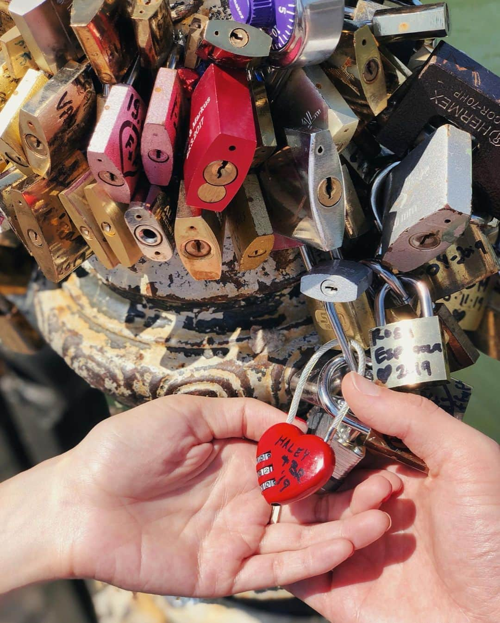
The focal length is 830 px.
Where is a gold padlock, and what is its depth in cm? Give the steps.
Location: (59, 118)
Edges: (34, 171), (84, 63)
Span in pixels = sqrt((84 - 34)^2 + (171 - 63)^2) = 119 px
Actual span: about 5.2 cm
Distance = focal length * actual span / span in pixels = 830 * 5.2 / 119 = 36.3 cm
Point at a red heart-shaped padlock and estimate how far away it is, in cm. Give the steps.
Location: (291, 464)
Edges: (262, 493), (320, 437)
Span in pixels = sqrt((320 - 262)^2 + (493 - 437)^2) = 81 px
Actual span: about 3.7 cm
Distance = focal length * actual span / span in pixels = 830 * 3.7 / 81 = 37.9 cm
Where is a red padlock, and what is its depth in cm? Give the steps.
Location: (219, 140)
Edges: (210, 209), (228, 71)
Span in pixels = sqrt((228 - 210)^2 + (209 - 71)^2) = 139 px
Actual span: about 5.7 cm
Distance = focal length * actual span / span in pixels = 830 * 5.7 / 139 = 34.0 cm
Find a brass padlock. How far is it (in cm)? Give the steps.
Location: (50, 221)
Edges: (45, 180), (58, 281)
Span in pixels = sqrt((58 - 45)^2 + (281 - 180)^2) = 102 px
Actual span: about 4.8 cm
Distance = focal length * actual span / span in pixels = 830 * 4.8 / 102 = 39.1 cm
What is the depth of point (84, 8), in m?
0.35
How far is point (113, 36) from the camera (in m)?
0.35
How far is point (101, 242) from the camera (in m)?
0.39
